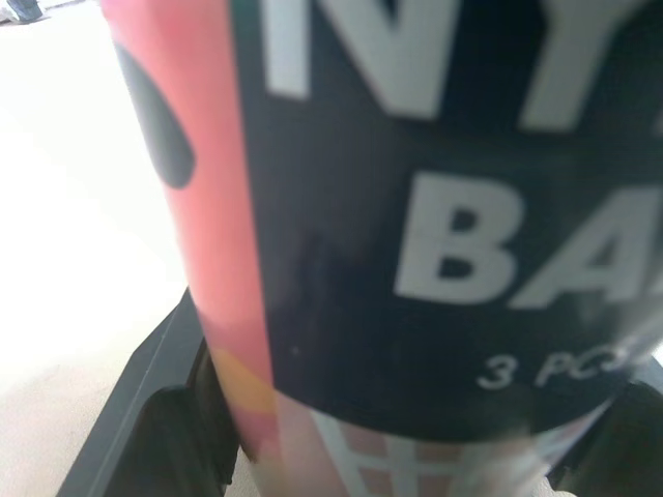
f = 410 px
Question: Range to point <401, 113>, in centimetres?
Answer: Depth: 3.9 cm.

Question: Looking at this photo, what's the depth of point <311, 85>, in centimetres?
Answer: Approximately 4.0 cm.

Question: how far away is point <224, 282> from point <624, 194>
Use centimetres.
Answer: About 5.0 cm apart.

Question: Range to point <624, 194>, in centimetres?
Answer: About 4.2 cm from the camera.

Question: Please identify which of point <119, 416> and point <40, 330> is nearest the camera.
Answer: I'd say point <119, 416>.

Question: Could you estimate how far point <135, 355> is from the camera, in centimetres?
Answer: Roughly 6.2 cm.

